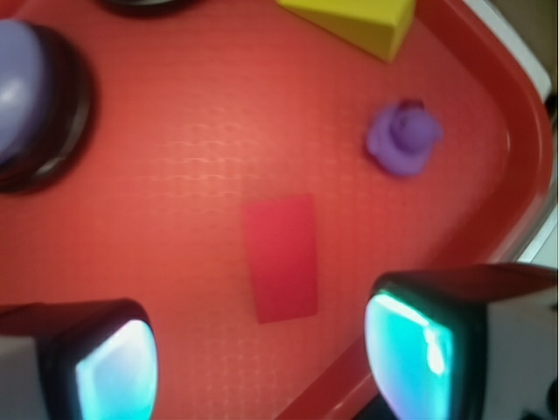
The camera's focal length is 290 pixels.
The camera is separated from the surface at (x=434, y=235) by 5.7 inches.
The camera is separated from the surface at (x=531, y=185) by 5.1 inches.
The camera is separated from the surface at (x=432, y=208) by 5.7 inches.
The camera is separated from the surface at (x=534, y=146) by 5.3 inches.
The camera is separated from the surface at (x=325, y=273) by 5.6 inches.
The camera is separated from the surface at (x=172, y=258) by 5.5 inches.
The direct distance between the surface at (x=325, y=273) and the surface at (x=534, y=146) works out to 5.0 inches.
